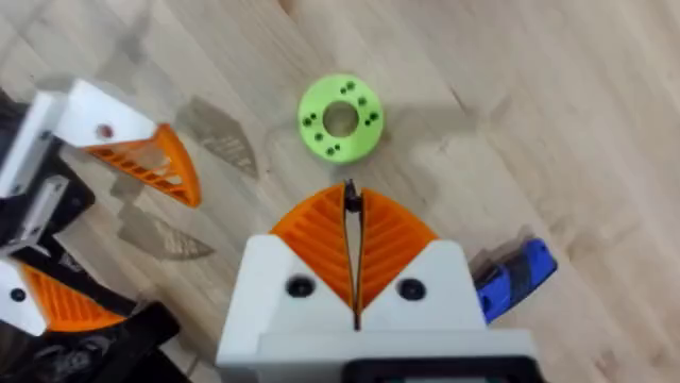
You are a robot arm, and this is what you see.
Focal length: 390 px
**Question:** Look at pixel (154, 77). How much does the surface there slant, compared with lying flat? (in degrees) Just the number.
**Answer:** 0

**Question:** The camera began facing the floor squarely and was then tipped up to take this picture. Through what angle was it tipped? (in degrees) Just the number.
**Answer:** 13

